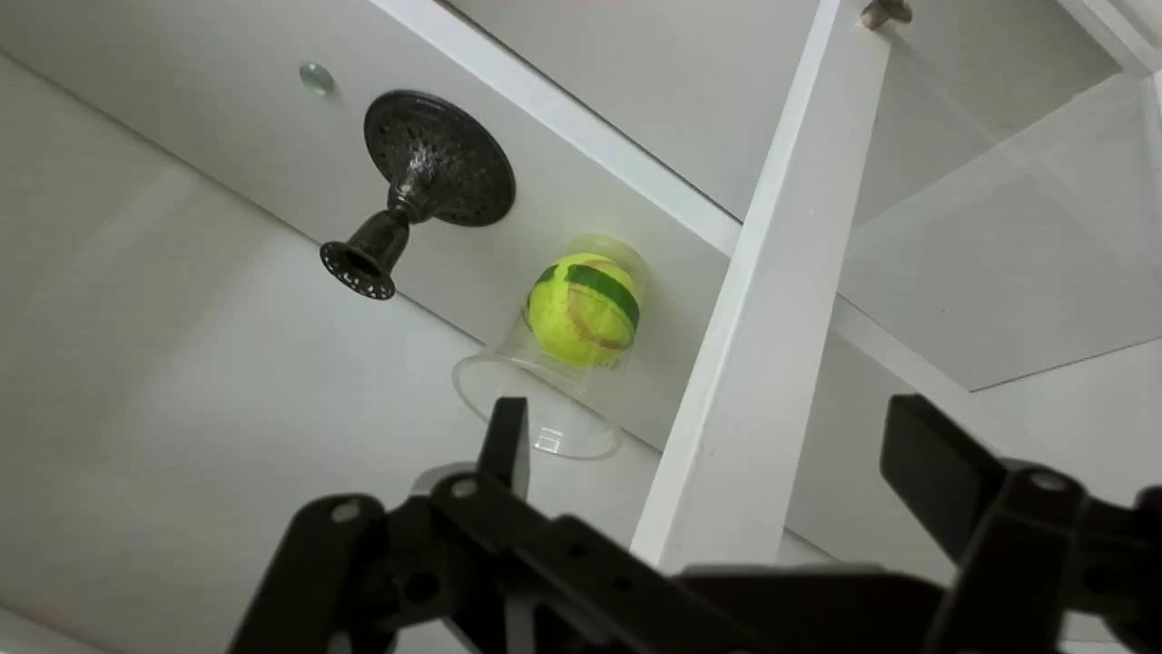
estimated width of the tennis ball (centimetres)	6.1
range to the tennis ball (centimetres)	34.3
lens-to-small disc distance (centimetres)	35.4
